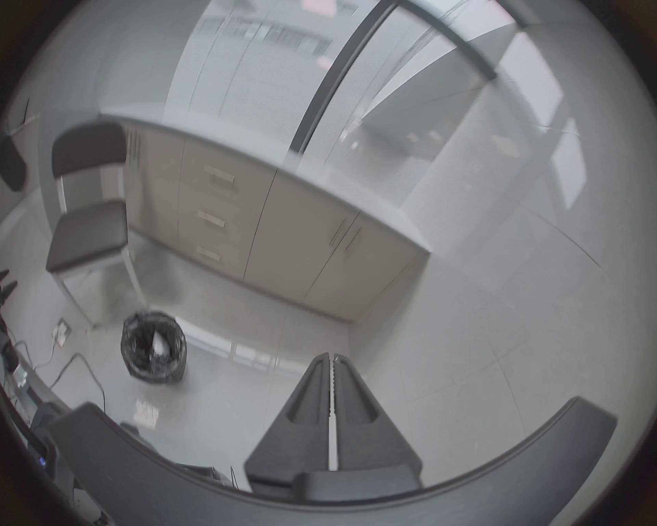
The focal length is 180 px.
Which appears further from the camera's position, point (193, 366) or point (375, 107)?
point (375, 107)

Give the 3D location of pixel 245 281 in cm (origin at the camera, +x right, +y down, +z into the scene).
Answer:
(-48.9, 10.9, 100.2)

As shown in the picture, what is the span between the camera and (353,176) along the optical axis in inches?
42.06

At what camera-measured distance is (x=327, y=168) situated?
3.333ft

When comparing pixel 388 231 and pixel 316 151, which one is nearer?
pixel 388 231

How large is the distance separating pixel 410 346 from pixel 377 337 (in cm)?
25.7

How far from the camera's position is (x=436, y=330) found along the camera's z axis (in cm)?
61.5

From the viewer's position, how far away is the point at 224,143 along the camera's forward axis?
540mm

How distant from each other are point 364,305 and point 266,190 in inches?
32.89

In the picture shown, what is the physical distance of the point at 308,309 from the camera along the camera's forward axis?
48.35 inches

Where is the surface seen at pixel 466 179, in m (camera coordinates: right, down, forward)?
(0.702, -0.421, 0.702)

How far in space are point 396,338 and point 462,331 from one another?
1.123 ft

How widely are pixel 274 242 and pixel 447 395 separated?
0.939 metres

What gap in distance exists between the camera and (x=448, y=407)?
416mm

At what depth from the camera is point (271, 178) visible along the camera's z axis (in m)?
0.640

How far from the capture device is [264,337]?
92.4cm

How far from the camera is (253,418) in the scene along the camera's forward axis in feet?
1.954

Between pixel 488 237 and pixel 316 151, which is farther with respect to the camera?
pixel 316 151

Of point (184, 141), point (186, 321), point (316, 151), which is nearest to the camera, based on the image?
point (184, 141)

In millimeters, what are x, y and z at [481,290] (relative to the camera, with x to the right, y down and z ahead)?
(543, 96, 501)

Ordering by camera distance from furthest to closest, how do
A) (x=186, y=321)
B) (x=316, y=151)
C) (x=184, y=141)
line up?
1. (x=316, y=151)
2. (x=186, y=321)
3. (x=184, y=141)

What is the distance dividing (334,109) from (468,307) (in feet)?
3.881

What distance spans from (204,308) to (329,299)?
2.382 ft
